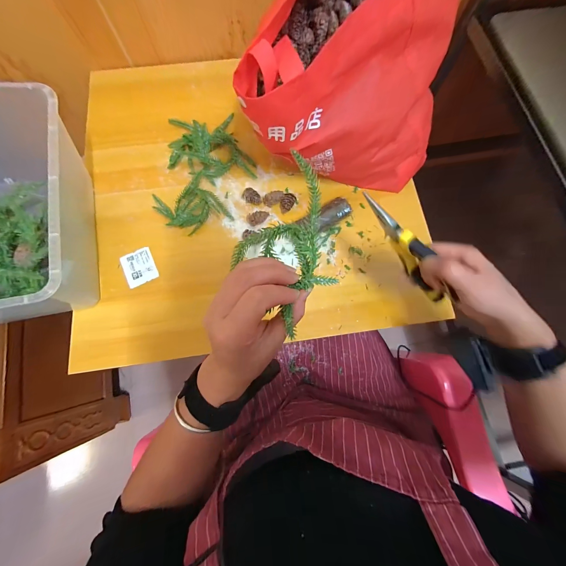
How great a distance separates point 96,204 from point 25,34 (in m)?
0.347

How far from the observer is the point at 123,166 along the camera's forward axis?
45.8cm

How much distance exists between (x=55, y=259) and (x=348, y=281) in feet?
1.255

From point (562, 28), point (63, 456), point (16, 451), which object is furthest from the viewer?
point (63, 456)

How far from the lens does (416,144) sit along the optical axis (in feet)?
1.313

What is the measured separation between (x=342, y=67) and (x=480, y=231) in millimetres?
572

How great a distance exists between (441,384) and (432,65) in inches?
17.72

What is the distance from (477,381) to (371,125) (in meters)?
0.361

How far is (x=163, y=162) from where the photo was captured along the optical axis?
1.508ft

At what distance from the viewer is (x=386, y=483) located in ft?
0.664

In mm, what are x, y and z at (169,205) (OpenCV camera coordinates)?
(-198, -136, 433)

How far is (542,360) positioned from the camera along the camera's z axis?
0.245 metres

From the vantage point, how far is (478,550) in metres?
0.160

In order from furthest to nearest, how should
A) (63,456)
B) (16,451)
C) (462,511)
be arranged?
(63,456) → (16,451) → (462,511)

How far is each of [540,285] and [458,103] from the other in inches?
18.37

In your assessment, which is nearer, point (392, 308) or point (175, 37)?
point (392, 308)

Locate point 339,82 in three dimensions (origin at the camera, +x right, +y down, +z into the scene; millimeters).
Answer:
(68, -241, 298)

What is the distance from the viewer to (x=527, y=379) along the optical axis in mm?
259

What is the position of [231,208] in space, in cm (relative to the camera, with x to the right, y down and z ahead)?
(-9.1, -13.0, 43.6)

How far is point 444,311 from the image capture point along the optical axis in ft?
1.202

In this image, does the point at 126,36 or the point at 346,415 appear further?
the point at 126,36

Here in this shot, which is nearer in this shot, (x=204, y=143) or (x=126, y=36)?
(x=204, y=143)

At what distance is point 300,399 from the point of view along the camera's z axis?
0.418 m
